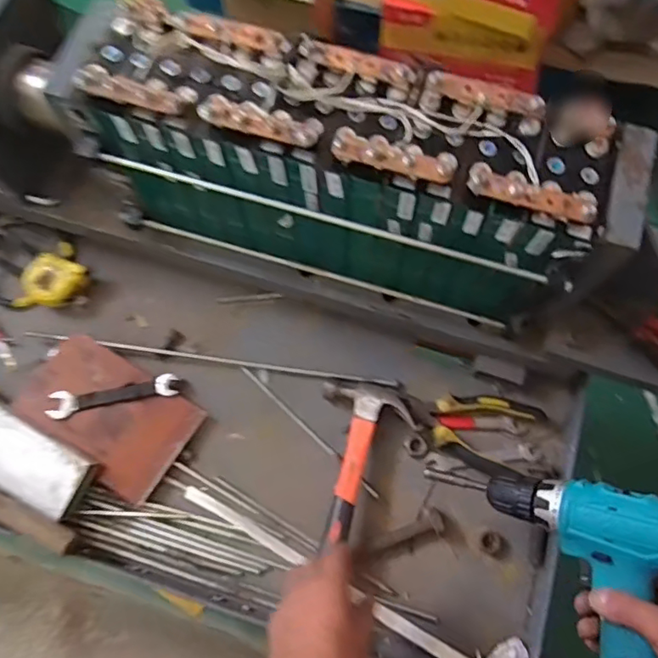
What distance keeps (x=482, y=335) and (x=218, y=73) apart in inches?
16.31

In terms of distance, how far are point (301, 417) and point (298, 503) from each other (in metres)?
0.108

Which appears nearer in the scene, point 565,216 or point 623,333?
point 565,216

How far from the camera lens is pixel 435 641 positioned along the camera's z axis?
618mm

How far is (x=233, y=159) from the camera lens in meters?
0.521

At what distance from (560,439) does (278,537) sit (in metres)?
0.376

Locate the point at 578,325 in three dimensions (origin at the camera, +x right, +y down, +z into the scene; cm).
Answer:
(27.8, -0.4, 60.9)

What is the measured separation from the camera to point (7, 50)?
60.0 cm

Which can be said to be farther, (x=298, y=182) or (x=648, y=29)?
(x=648, y=29)

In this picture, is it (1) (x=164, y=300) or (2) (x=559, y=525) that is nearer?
(2) (x=559, y=525)

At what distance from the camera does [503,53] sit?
1215 millimetres

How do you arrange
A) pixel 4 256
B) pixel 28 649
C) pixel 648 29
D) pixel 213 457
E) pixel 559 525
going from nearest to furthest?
pixel 559 525
pixel 213 457
pixel 4 256
pixel 28 649
pixel 648 29

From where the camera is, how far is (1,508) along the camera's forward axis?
2.101ft

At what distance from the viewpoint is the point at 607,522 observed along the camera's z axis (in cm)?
45.4

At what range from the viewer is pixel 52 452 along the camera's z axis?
0.659 meters

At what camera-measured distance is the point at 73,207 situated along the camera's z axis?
73.1 cm

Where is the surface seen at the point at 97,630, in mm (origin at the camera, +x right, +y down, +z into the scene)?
(-503, 655, 1201)

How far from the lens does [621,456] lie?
1.382 m

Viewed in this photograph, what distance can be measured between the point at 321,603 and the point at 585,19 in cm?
161.9

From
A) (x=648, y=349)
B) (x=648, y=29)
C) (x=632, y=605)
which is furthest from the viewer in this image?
(x=648, y=29)

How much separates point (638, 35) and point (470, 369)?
1.276 m

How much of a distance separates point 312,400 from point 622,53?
1419mm

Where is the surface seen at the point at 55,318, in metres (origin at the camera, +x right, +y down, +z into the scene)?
(-0.371, -0.014, 0.750)
